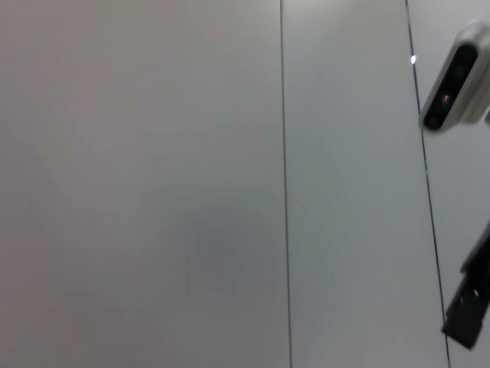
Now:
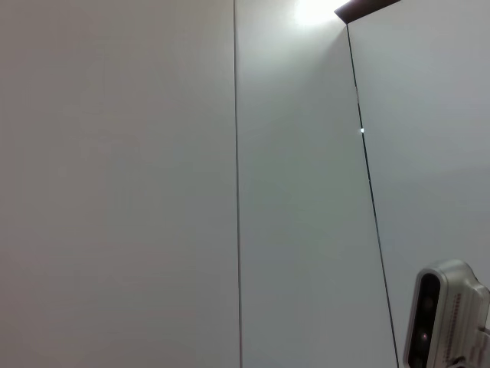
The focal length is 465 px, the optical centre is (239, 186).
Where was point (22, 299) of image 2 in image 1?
[89, 214]
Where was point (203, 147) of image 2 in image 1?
[248, 74]
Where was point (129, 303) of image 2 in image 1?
[184, 221]
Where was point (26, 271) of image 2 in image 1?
[91, 189]
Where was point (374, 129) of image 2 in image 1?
[424, 54]
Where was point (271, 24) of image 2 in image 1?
out of view
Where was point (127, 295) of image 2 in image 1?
[182, 214]
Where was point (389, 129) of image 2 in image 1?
[441, 54]
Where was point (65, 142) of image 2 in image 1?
[118, 69]
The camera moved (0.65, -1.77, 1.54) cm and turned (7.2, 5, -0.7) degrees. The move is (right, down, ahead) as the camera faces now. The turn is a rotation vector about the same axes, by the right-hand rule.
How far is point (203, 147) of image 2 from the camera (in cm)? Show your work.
In image 1: (248, 74)
Lens distortion: small
With the camera's turn undone = (248, 74) rotated by (-7.2, -5, 0.7) degrees = (209, 134)
Shift in y = 134 - 147 = -13 px
Pixels from centre = 134 - 186 = -52 px
Depth = (focal length * move down - pixels from centre * move ahead) / shift = (465 * (-1.77) - (-52) * 1.54) / (-13) = (-823.05 - (-80.08)) / (-13) = -742.97 / (-13) = 57.2 cm
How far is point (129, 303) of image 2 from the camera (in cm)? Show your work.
In image 1: (184, 221)
Lens distortion: small
With the camera's turn undone = (184, 221) rotated by (-7.2, -5, 0.7) degrees = (140, 281)
Shift in y = 281 - 303 = -22 px
Pixels from centre = 281 - 186 = 95 px
Depth = (focal length * move down - pixels from centre * move ahead) / shift = (465 * (-1.77) - 95 * 1.54) / (-22) = (-823.05 - 146.3) / (-22) = -969.35 / (-22) = 44.1 cm
